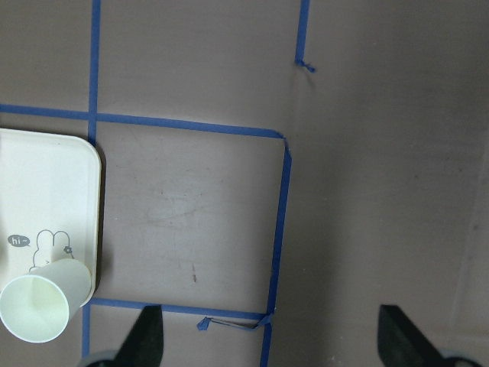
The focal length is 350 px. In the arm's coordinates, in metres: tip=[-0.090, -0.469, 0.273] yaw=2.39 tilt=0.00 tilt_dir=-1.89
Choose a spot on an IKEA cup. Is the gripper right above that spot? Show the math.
IKEA cup: pixel (40, 301)
Going straight down, the gripper lands at: (258, 205)
Offset right in the picture: about -0.272 m
Offset up in the picture: about -0.109 m
Picture right, in the arm's axes = (cos(yaw), sin(yaw)) = (cos(2.39), sin(2.39)) = (-0.731, 0.683)
Picture up, in the arm's axes = (-sin(yaw), cos(yaw)) = (-0.683, -0.731)
Move = offset right * picture right + offset up * picture up = -0.272 * (-0.731, 0.683) + (-0.109) * (-0.683, -0.731) = (0.273, -0.106) m
Goal = tip + move = (-0.090, -0.469) + (0.273, -0.106) = (0.183, -0.575) m
Length of the move = sqrt(0.273^2 + (-0.106)^2) = 0.293 m
Lined up (within 0.02 m)? 0.293 >= 0.02, so no
